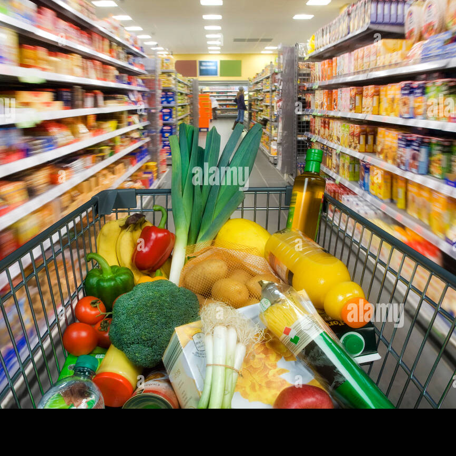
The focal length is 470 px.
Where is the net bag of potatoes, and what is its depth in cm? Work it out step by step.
Location: (225, 273)
Edge pixels: (182, 269), (277, 280)
Apparent span = √((277 − 182)² + (280 − 269)²) = 96 px
Physical span ≈ 18.9 cm
Distance from the camera = focal length × physical span / apparent span = 470 × 18.9 / 96 = 92.5 cm
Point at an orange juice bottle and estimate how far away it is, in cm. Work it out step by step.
Location: (304, 264)
Edge pixels: (268, 239), (334, 286)
Apparent span = √((334 − 268)² + (286 − 239)²) = 81 px
Physical span ≈ 15.3 cm
Distance from the camera = focal length × physical span / apparent span = 470 × 15.3 / 81 = 88.8 cm
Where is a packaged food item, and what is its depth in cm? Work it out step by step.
Location: (317, 347)
Edge pixels: (263, 287), (375, 407)
Apparent span = √((375 − 263)² + (407 − 287)²) = 164 px
Physical span ≈ 23.3 cm
Distance from the camera = focal length × physical span / apparent span = 470 × 23.3 / 164 = 66.8 cm
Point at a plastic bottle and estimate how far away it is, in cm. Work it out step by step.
Location: (307, 196)
Edge pixels: (304, 233), (315, 148)
Apparent span = √((315 − 304)² + (233 − 148)²) = 86 px
Physical span ≈ 19.3 cm
Distance from the camera = focal length × physical span / apparent span = 470 × 19.3 / 86 = 105.5 cm
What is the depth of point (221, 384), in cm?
61.7
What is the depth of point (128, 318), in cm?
76.8
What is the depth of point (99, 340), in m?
0.878
